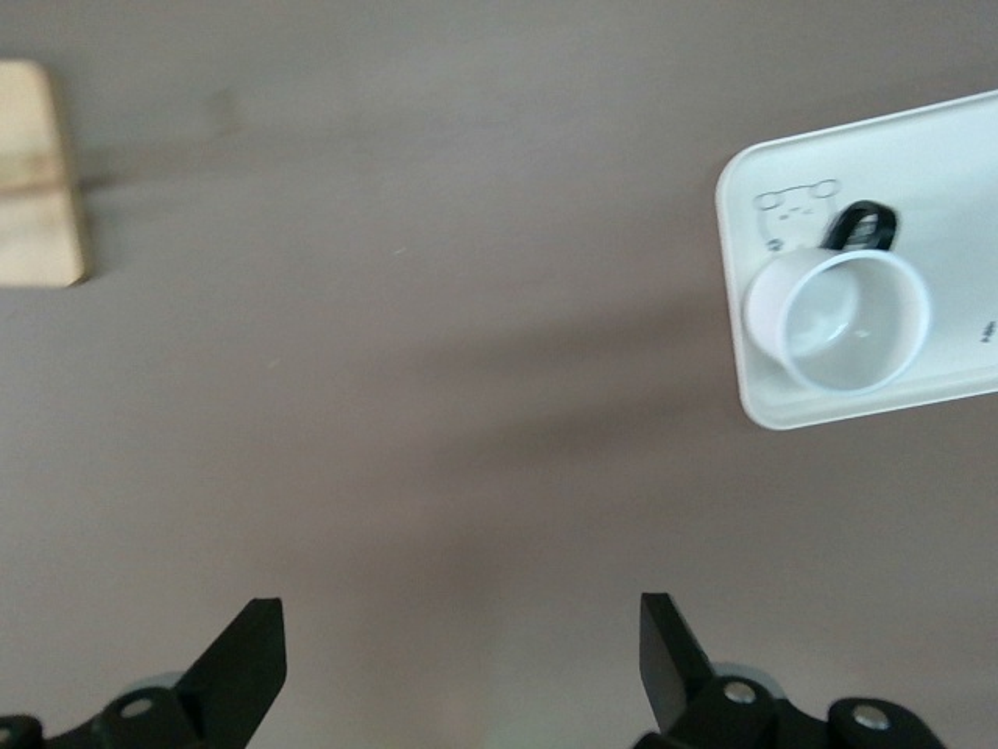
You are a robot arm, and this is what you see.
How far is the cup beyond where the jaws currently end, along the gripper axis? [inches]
~12 inches
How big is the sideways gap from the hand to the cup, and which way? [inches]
11 inches to the right
